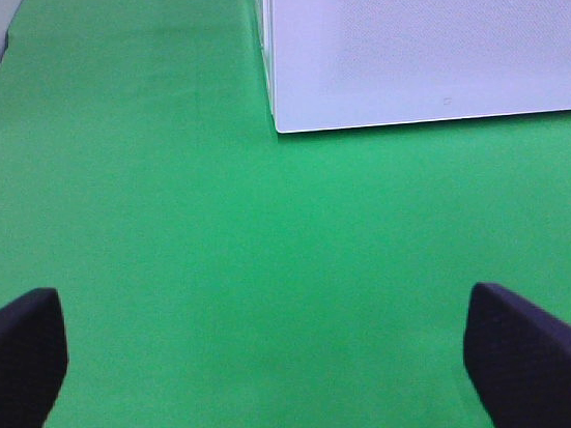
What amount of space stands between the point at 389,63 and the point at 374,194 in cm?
12.7

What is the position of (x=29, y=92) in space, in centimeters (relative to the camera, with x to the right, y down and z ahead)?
(-31.5, -14.9, 61.7)

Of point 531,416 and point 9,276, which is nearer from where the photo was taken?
point 531,416

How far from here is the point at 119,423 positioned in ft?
1.207

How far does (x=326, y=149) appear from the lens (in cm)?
54.6

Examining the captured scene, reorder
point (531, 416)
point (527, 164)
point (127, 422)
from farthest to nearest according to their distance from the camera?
point (527, 164), point (127, 422), point (531, 416)

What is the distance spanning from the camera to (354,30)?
1.514 ft

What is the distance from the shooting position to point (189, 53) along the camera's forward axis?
0.668 metres

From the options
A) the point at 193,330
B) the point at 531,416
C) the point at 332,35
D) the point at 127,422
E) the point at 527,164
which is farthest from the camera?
the point at 527,164

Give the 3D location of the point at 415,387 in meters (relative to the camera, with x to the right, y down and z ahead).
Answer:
(0.093, 0.125, 0.383)

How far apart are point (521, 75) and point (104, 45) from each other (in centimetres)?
52.0

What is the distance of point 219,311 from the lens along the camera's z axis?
0.423m

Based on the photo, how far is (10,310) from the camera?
0.102 m

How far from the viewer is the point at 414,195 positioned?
0.503 m

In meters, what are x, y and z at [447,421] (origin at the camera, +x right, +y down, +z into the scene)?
(0.111, 0.143, 0.368)

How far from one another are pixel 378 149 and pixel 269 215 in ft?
0.475

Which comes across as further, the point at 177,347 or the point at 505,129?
the point at 505,129

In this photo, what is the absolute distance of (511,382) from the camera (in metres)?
0.106

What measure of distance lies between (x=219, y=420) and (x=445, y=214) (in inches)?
10.70

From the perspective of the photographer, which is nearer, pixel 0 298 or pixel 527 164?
pixel 0 298

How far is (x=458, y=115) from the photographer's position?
0.555 m

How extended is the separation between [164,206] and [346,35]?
0.775 feet

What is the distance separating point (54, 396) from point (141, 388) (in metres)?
0.287
